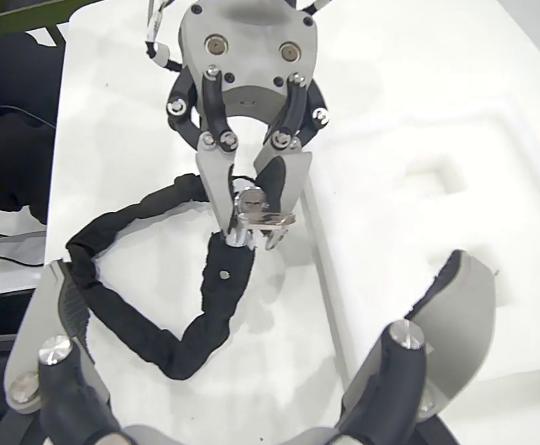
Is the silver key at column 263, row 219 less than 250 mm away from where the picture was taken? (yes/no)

yes

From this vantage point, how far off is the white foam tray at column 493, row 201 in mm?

270

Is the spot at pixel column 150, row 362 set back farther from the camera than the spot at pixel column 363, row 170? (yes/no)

no

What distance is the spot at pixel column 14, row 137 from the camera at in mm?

476

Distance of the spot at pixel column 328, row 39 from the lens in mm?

414

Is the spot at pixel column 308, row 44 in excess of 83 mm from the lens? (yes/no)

yes

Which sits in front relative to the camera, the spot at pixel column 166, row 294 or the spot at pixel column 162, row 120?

spot at pixel column 166, row 294

